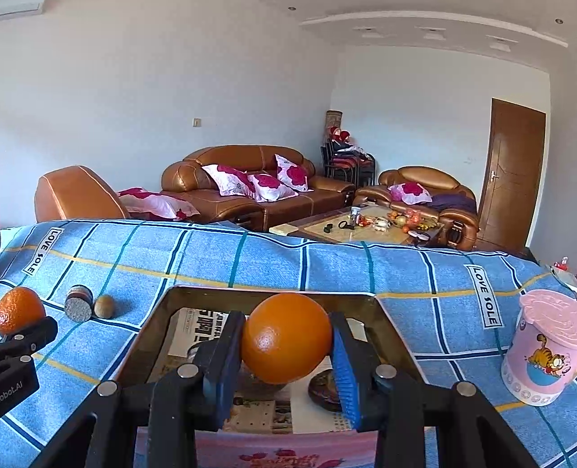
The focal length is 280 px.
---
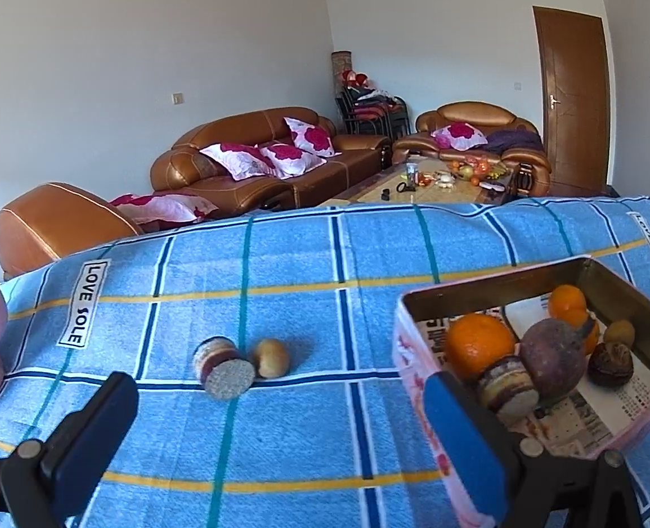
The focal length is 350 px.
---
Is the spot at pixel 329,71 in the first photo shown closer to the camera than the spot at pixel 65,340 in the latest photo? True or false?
false
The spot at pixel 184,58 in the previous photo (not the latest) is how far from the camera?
2.15 m
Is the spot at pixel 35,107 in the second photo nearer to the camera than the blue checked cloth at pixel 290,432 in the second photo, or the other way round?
the blue checked cloth at pixel 290,432 in the second photo
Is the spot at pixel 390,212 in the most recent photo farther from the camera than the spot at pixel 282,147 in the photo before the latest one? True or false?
false
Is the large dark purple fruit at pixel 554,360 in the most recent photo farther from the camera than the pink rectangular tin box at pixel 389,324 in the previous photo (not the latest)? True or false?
false
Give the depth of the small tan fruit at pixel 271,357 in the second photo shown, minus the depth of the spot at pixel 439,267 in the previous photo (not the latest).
-0.09 m
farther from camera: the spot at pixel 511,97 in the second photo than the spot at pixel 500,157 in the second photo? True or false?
true
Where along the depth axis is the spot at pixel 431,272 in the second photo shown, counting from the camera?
0.28 m
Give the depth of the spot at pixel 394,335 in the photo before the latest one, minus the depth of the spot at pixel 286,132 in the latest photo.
-2.68 m
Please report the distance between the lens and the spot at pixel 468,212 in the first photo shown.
2.68 m
